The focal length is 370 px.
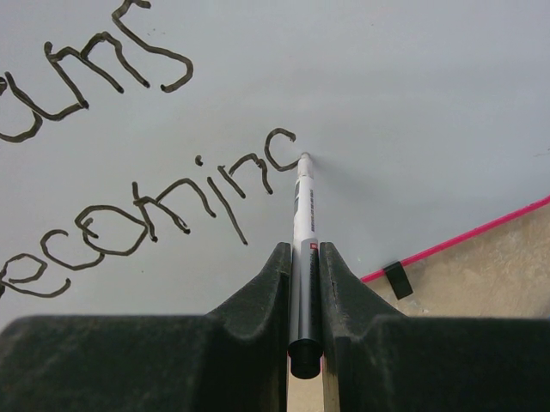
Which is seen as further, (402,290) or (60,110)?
(402,290)

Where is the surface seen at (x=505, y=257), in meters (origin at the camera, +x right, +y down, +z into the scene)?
(0.170, 0.038, 0.257)

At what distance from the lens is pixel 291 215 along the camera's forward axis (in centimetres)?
21.1

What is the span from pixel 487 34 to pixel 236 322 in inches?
6.90

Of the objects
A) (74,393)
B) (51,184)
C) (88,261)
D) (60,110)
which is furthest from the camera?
(88,261)

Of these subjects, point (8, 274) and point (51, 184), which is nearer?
point (51, 184)

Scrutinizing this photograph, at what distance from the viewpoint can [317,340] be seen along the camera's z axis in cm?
9.4

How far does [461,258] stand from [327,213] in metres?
0.125

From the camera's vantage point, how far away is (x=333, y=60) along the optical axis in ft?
0.560

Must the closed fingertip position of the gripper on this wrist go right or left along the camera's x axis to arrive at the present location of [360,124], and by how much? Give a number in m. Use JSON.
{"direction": "right", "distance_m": 0.031}

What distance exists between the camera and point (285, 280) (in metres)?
0.104

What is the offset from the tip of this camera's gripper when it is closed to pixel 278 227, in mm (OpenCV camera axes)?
(-10, -6, 67)

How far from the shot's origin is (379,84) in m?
0.177

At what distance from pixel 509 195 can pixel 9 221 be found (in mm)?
284

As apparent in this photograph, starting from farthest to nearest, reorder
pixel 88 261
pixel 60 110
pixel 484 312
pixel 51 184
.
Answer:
1. pixel 484 312
2. pixel 88 261
3. pixel 51 184
4. pixel 60 110

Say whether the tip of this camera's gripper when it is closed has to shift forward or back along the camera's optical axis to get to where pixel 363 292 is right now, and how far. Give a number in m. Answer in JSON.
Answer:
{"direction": "back", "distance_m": 0.057}

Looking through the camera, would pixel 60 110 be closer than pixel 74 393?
No

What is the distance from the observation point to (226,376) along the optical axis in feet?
0.140

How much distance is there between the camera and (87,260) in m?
0.226

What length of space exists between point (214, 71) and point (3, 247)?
0.157 metres

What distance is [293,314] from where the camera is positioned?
102 millimetres

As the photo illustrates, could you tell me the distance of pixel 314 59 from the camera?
0.559ft

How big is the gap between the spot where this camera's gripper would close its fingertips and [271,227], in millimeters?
69

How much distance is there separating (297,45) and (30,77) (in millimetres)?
116

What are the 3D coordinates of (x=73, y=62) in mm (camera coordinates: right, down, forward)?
(-85, -61, 167)

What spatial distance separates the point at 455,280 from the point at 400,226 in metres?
0.082

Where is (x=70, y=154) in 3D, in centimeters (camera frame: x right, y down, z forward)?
(-9.8, -2.5, 19.0)
